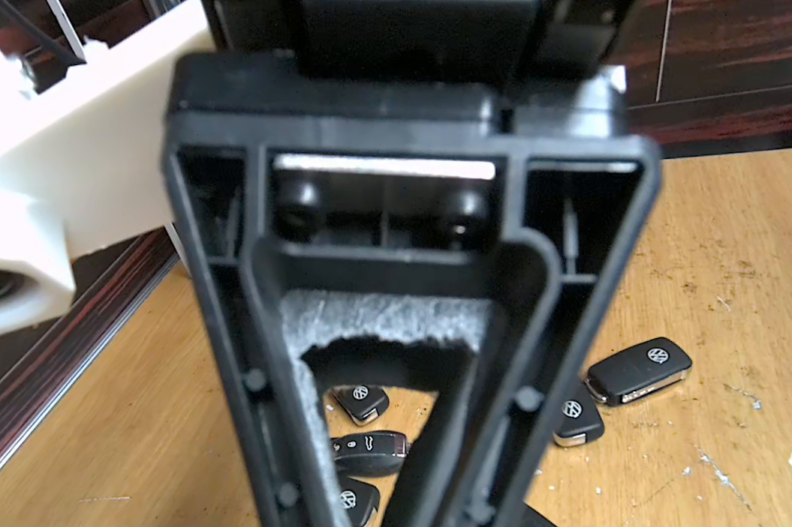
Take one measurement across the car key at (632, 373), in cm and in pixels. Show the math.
Physical size ≈ 7.2 cm
Endpoints: (591, 391), (684, 351)
Size in pixels = √((684 - 591)² + (391 - 351)²) = 101 px
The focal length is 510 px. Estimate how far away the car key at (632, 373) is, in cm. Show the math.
Depth = focal length · physical size / size in pixels = 510 · 7.2 / 101 = 36.4 cm
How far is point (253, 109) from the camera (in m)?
0.068
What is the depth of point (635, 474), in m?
0.317
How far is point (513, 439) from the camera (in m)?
0.071
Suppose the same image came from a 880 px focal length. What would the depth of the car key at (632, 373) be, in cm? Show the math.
Depth = focal length · physical size / size in pixels = 880 · 7.2 / 101 = 62.7 cm
